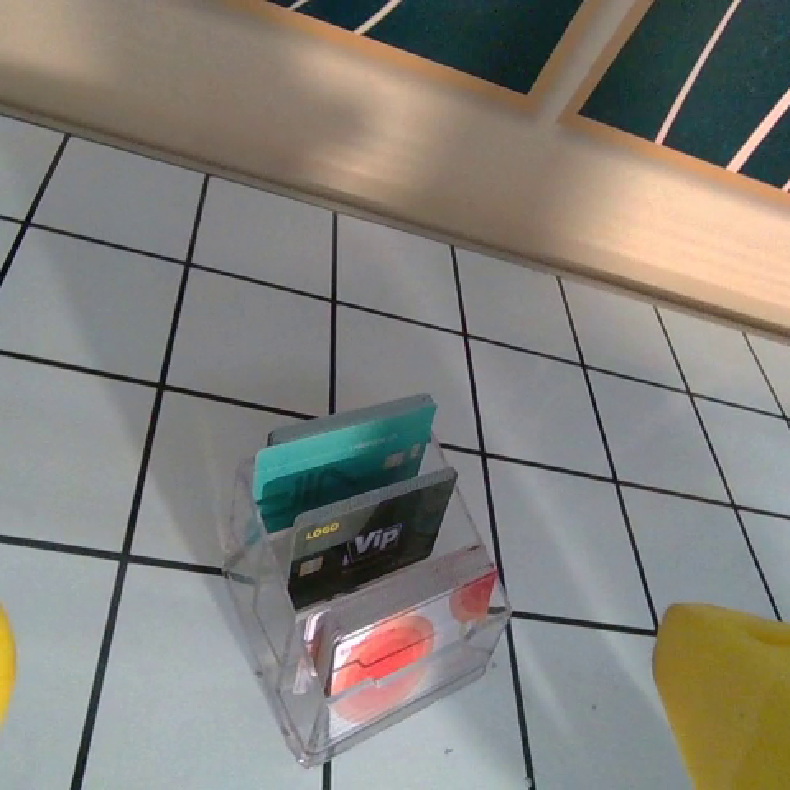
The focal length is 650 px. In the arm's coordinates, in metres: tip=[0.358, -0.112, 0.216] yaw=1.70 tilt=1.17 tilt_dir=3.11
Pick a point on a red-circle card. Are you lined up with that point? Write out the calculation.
Red-circle card: at (376, 659)
Where the gripper would land, going straight down: below the image
Error right in the image ≈ 0.078 m
Error up in the image ≈ 0.050 m
Image right, in the arm's axes = (cos(yaw), sin(yaw)) = (cos(1.70), sin(1.70)) = (-0.129, 0.992)
Image up, in the arm's axes = (-sin(yaw), cos(yaw)) = (-0.992, -0.129)
Move = error right * image right + error up * image up = 0.078 * (-0.129, 0.992) + 0.050 * (-0.992, -0.129) = (-0.060, 0.071) m
Goal = tip + move = (0.358, -0.112) + (-0.060, 0.071) = (0.298, -0.041) m
Length of the move = sqrt((-0.060)^2 + 0.071^2) = 0.093 m
Lined up (within 0.02 m)? 0.093 >= 0.02, so no
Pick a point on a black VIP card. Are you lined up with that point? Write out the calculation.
Black VIP card: at (369, 543)
Where the gripper would land, going straight down: below the image
Error right in the image ≈ 0.078 m
Error up in the image ≈ 0.101 m
Image right, in the arm's axes = (cos(yaw), sin(yaw)) = (cos(1.70), sin(1.70)) = (-0.129, 0.992)
Image up, in the arm's axes = (-sin(yaw), cos(yaw)) = (-0.992, -0.129)
Move = error right * image right + error up * image up = 0.078 * (-0.129, 0.992) + 0.101 * (-0.992, -0.129) = (-0.110, 0.064) m
Goal = tip + move = (0.358, -0.112) + (-0.110, 0.064) = (0.248, -0.048) m
Length of the move = sqrt((-0.110)^2 + 0.064^2) = 0.127 m
Lined up (within 0.02 m)? 0.127 >= 0.02, so no
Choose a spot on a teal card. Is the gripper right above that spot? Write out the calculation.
Teal card: at (344, 460)
Where the gripper would land, going straight down: below the image
Error right in the image ≈ 0.058 m
Error up in the image ≈ 0.129 m
Image right, in the arm's axes = (cos(yaw), sin(yaw)) = (cos(1.70), sin(1.70)) = (-0.129, 0.992)
Image up, in the arm's axes = (-sin(yaw), cos(yaw)) = (-0.992, -0.129)
Move = error right * image right + error up * image up = 0.058 * (-0.129, 0.992) + 0.129 * (-0.992, -0.129) = (-0.135, 0.041) m
Goal = tip + move = (0.358, -0.112) + (-0.135, 0.041) = (0.223, -0.071) m
Length of the move = sqrt((-0.135)^2 + 0.041^2) = 0.141 m
Lined up (within 0.02 m)? 0.141 >= 0.02, so no
